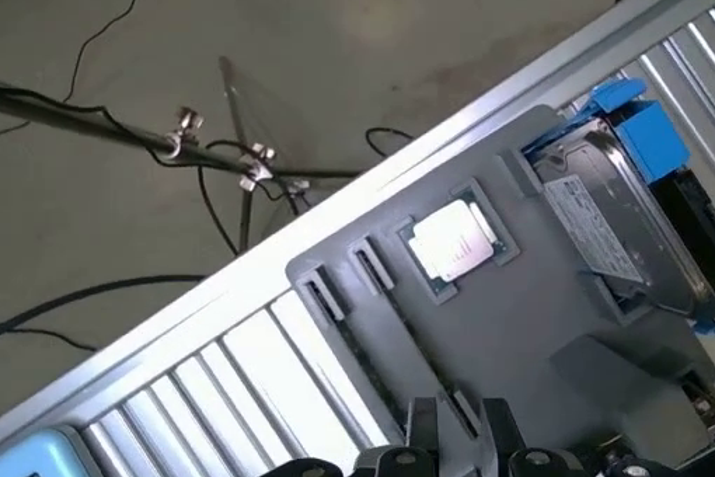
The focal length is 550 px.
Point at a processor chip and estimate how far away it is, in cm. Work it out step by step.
Pixel: (452, 239)
Edges: (419, 261), (486, 220)
Span in the image = sqrt((486 - 419)^2 + (261 - 220)^2) = 79 px
Actual span: about 5.0 cm
Distance = focal length * actual span / span in the image = 550 * 5.0 / 79 = 34.8 cm
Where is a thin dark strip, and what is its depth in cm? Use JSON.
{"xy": [369, 375], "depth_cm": 34.3}
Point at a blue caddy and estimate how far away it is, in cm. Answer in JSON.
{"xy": [652, 140], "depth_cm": 21.1}
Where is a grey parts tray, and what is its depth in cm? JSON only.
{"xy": [527, 341], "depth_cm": 36.0}
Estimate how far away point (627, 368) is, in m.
0.278
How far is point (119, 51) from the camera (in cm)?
125.3
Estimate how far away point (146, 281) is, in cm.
56.6
